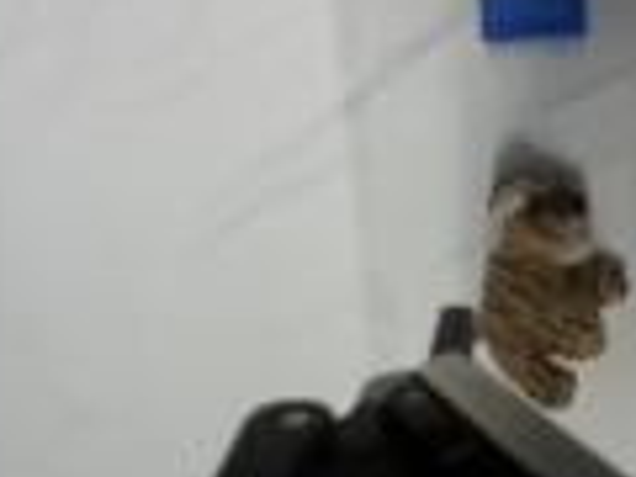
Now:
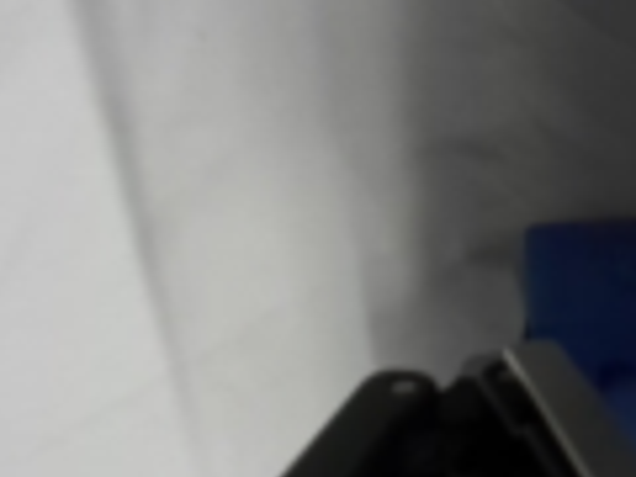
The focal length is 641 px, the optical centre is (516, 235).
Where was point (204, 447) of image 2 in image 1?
[323, 45]
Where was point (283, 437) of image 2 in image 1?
[362, 41]
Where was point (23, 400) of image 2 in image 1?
[240, 11]
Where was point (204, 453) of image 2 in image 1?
[323, 48]
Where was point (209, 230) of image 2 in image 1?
out of view
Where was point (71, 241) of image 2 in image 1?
out of view
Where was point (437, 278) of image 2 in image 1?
out of view
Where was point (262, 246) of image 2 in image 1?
out of view
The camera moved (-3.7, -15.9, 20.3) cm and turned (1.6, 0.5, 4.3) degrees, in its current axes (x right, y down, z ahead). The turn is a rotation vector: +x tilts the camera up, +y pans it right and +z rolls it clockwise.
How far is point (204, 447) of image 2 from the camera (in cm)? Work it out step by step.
Match in image 1: (323, 45)
Lens distortion: small
Corrected for the turn = (323, 45) rotated by (-1.6, -0.5, -4.3) degrees = (305, 79)
Shift in y = 79 - 447 = -368 px
Pixels from centre = 79 - 235 = -156 px
Depth = (focal length * move down - pixels from centre * move ahead) / shift = (641 * (-15.9) - (-156) * 20.3) / (-368) = (-10191.9 - (-3166.8)) / (-368) = -7025.1 / (-368) = 19.1 cm
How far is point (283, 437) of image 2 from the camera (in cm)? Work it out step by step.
Match in image 1: (362, 41)
Lens distortion: small
Corrected for the turn = (362, 41) rotated by (-1.6, -0.5, -4.3) degrees = (344, 72)
Shift in y = 72 - 437 = -365 px
Pixels from centre = 72 - 235 = -163 px
Depth = (focal length * move down - pixels from centre * move ahead) / shift = (641 * (-15.9) - (-163) * 20.3) / (-365) = (-10191.9 - (-3308.9)) / (-365) = -6883 / (-365) = 18.9 cm
